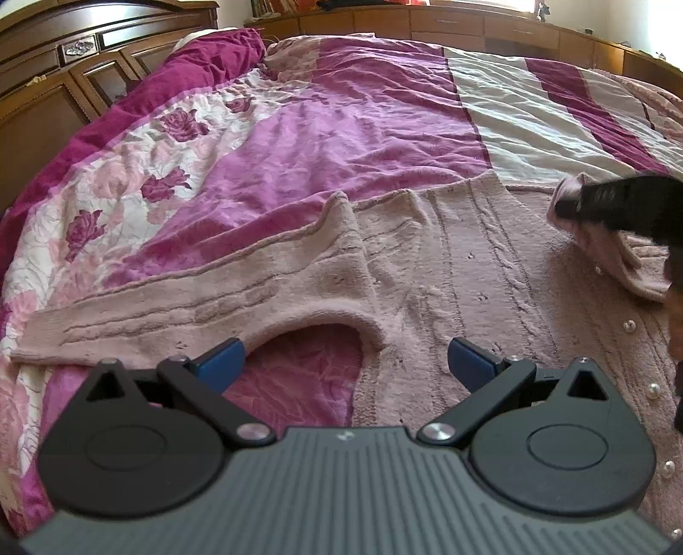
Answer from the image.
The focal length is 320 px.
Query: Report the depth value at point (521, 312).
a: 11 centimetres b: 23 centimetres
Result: b: 23 centimetres
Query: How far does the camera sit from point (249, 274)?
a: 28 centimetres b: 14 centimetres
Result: a: 28 centimetres
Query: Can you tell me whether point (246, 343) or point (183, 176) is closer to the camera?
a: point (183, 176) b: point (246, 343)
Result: b: point (246, 343)
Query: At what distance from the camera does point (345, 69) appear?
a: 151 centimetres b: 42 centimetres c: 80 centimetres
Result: c: 80 centimetres
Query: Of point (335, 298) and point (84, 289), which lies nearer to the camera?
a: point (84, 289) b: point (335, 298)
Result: b: point (335, 298)
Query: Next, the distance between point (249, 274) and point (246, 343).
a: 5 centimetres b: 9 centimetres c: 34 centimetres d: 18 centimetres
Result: b: 9 centimetres
